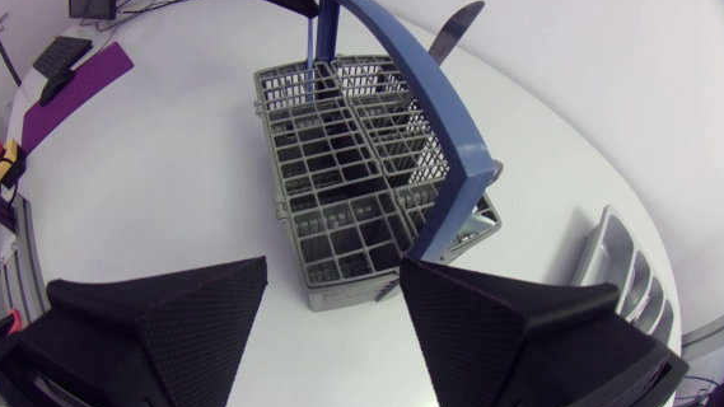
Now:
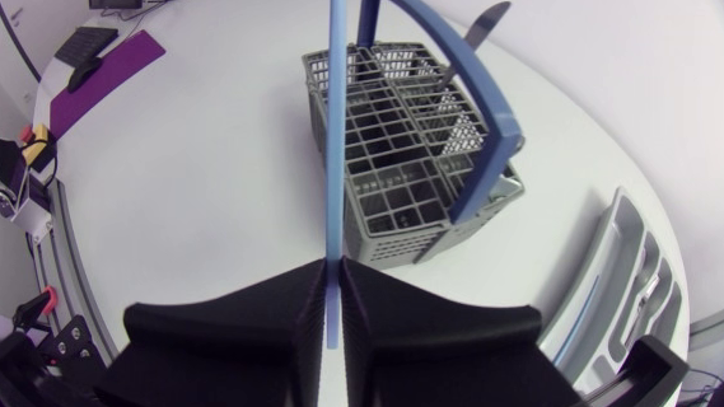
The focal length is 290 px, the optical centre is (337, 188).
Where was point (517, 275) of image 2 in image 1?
hidden
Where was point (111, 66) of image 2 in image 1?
[82, 80]
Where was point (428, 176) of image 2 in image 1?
[383, 213]
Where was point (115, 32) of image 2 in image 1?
[89, 43]
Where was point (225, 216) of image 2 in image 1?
[179, 245]
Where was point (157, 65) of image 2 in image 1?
[125, 79]
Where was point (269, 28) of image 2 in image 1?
[237, 41]
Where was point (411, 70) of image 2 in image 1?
[377, 86]
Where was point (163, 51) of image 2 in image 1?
[131, 65]
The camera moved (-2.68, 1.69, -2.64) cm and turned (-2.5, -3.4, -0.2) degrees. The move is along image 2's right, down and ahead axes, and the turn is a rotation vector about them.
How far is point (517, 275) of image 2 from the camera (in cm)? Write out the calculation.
Match in image 1: hidden, so can't triangulate
Depth ~ 28.8 cm
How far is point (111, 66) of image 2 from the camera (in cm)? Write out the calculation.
Match in image 1: (82, 80)
Lens distortion: too large to triangulate
Depth ~ 51.3 cm
